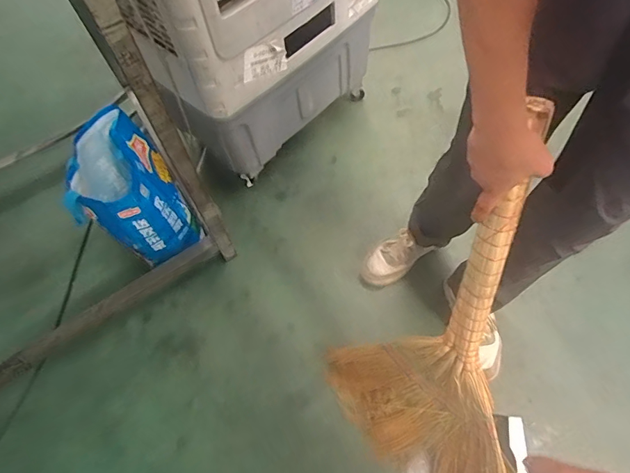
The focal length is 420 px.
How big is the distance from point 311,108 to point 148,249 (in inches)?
22.66

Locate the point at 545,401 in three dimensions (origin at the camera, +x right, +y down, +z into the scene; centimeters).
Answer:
(50.5, 36.2, 91.6)

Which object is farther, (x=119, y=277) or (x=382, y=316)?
(x=119, y=277)

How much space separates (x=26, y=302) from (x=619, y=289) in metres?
1.518

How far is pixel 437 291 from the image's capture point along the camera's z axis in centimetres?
103.2

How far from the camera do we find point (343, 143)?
128.7 centimetres

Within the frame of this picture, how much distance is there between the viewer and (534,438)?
880 mm

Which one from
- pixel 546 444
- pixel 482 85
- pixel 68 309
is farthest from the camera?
pixel 68 309

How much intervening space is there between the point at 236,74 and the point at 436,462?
891mm

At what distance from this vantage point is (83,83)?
1.630m

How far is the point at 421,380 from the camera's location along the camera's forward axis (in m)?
0.801

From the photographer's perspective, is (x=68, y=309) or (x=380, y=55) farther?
(x=380, y=55)

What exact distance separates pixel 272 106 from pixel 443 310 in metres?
0.645

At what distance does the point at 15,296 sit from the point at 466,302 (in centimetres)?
112.6

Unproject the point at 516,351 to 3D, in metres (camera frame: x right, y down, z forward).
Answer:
(0.469, 0.268, 0.975)

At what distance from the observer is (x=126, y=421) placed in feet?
3.067

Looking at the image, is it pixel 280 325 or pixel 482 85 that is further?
pixel 280 325

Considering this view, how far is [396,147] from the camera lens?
127.5cm

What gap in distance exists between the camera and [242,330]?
1.033 metres

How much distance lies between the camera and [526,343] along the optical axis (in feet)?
3.216

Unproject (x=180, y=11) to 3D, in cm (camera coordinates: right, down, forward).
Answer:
(-22.9, -38.4, 71.3)

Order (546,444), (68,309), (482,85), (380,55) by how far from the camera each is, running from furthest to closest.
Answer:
(380,55) → (68,309) → (546,444) → (482,85)

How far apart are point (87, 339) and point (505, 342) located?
1003mm
